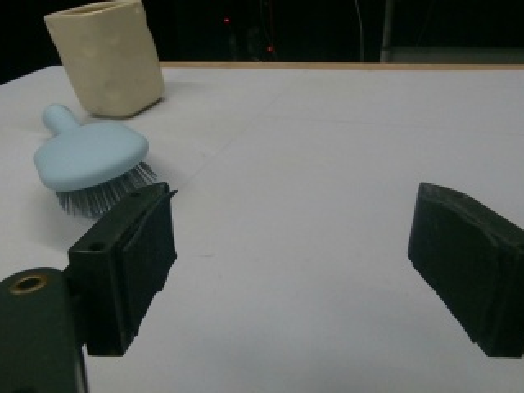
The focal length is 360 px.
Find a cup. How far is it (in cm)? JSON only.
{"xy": [100, 35], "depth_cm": 33.8}
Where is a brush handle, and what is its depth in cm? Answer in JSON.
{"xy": [59, 120], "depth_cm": 33.0}
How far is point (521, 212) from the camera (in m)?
0.197
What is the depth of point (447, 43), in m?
1.457
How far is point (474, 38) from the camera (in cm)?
140.4
